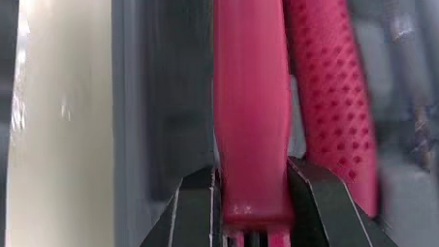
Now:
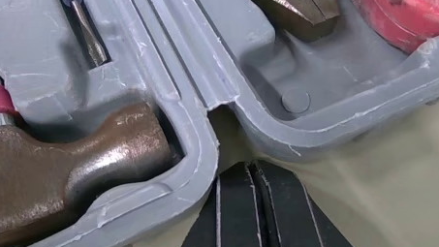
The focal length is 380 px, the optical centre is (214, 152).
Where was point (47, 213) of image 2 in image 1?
out of view
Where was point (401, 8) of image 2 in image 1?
out of view
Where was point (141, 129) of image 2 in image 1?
out of view
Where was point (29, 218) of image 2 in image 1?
out of view
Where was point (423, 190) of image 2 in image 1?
out of view
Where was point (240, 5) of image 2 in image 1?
out of view
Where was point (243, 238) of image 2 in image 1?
on the gripper
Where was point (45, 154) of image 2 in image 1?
out of view
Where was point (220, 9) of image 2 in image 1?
out of view
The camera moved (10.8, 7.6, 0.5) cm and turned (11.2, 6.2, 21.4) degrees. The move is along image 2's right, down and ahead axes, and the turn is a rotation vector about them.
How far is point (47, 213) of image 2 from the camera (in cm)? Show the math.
Match in image 1: out of view, so can't triangulate
Depth ≈ 7.9 cm
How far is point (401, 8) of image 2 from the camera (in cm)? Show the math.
Match in image 1: out of view, so can't triangulate
Depth ≈ 10.1 cm
